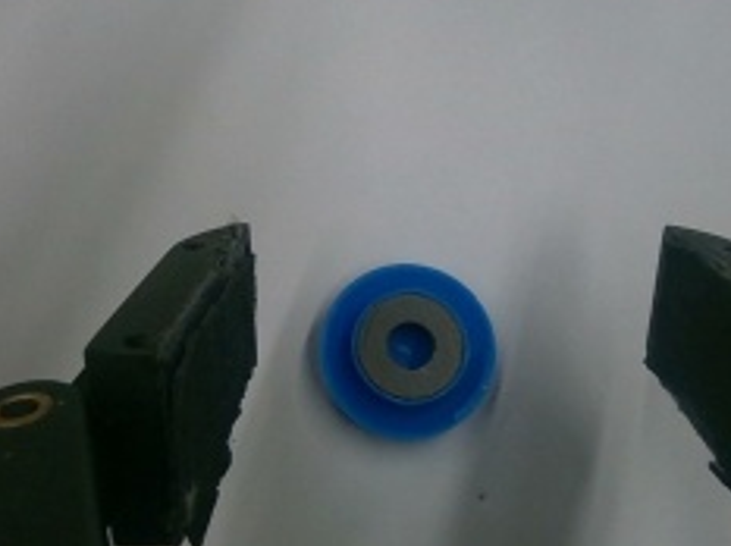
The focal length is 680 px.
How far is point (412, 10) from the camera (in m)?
0.154
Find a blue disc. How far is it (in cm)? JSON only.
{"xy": [406, 390], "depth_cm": 11.1}
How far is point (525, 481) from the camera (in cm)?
11.5
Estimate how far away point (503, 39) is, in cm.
15.2
